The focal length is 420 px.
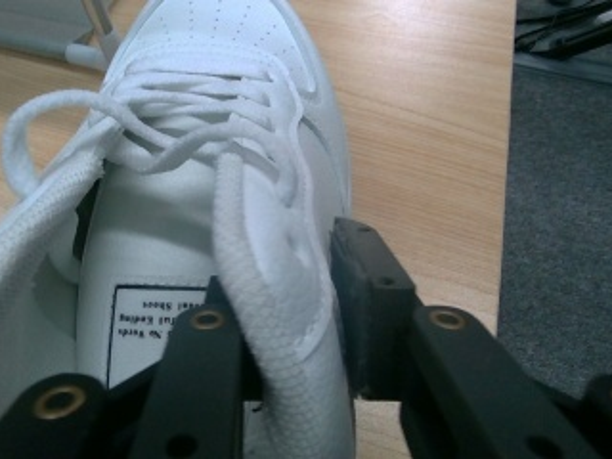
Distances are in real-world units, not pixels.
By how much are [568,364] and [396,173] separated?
78.8 centimetres

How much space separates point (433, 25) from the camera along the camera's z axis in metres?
0.26

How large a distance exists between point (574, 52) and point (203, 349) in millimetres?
1324

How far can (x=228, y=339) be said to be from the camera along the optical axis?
0.07 m

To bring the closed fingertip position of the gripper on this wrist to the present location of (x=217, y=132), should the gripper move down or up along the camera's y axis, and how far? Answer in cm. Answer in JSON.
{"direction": "up", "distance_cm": 2.9}

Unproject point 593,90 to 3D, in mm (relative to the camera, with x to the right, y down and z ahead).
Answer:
(712, -345, 1100)

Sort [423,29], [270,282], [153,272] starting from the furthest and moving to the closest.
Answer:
[423,29]
[153,272]
[270,282]

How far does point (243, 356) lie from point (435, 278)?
0.13 meters

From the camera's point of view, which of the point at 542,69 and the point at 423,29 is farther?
the point at 542,69

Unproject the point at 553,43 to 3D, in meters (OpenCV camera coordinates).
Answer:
(0.624, -0.473, 1.109)

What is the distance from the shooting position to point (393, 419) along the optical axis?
6.25 inches

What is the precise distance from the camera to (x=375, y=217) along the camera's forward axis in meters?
0.20

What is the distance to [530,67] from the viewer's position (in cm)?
112.2

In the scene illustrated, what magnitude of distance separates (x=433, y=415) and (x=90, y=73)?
23.9 cm

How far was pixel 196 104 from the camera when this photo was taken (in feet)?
0.36

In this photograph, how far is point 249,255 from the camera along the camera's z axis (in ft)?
0.25

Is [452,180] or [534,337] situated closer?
[452,180]

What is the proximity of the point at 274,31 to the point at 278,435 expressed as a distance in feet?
0.45

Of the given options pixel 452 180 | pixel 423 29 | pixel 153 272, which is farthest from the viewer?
pixel 423 29

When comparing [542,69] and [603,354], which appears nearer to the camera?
[603,354]

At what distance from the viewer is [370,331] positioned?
0.256 feet

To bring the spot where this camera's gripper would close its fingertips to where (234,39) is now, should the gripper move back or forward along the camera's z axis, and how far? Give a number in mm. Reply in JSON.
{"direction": "forward", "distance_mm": 39}

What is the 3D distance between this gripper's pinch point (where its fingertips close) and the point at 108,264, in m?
0.06

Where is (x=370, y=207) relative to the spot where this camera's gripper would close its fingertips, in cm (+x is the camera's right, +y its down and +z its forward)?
(3.1, -1.7, 8.5)

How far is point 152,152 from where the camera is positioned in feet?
0.34

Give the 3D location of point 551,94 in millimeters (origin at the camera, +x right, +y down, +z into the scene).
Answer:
(606, -335, 1086)
